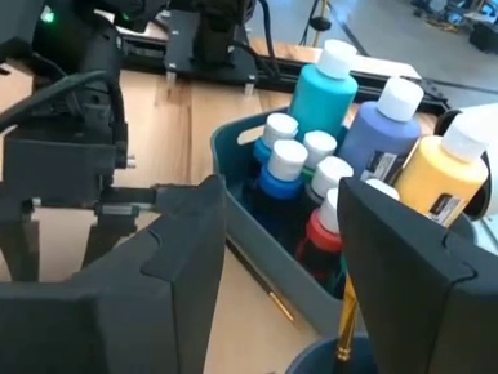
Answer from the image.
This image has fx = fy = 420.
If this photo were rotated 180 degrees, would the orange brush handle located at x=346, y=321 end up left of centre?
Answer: yes
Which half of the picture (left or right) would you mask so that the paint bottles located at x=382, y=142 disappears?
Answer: right
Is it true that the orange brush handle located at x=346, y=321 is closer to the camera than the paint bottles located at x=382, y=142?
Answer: yes
